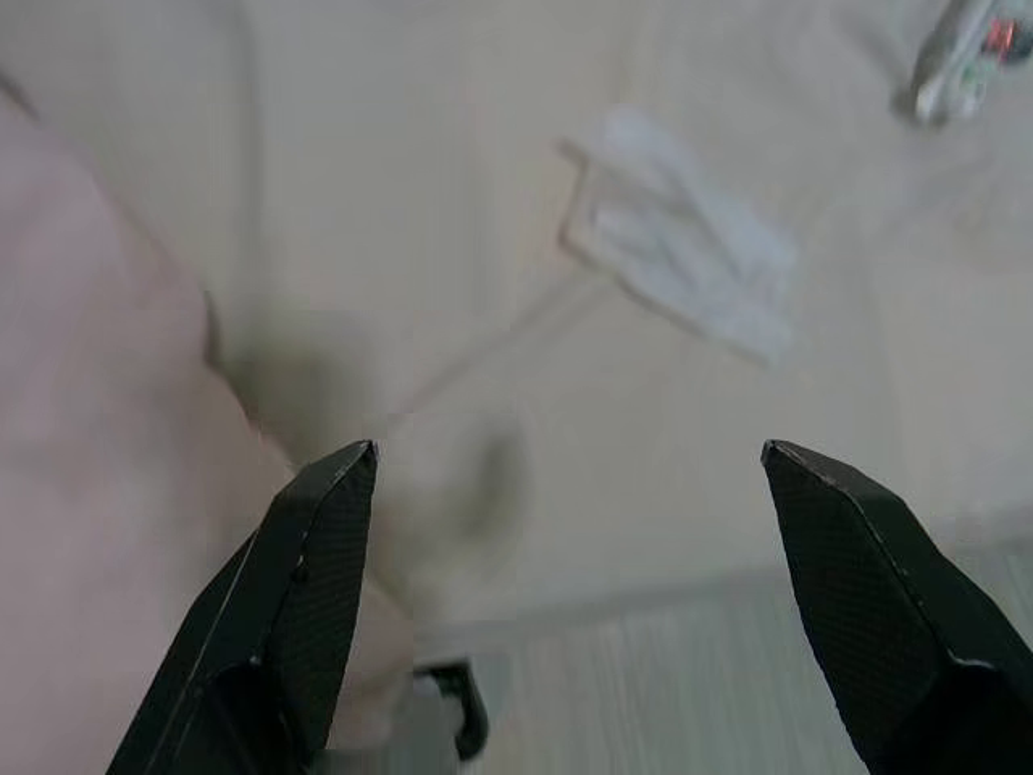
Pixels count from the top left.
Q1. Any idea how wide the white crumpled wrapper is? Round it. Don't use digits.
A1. six centimetres

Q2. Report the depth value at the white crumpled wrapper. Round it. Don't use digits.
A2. twenty-eight centimetres

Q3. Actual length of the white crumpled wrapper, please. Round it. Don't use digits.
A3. thirteen centimetres

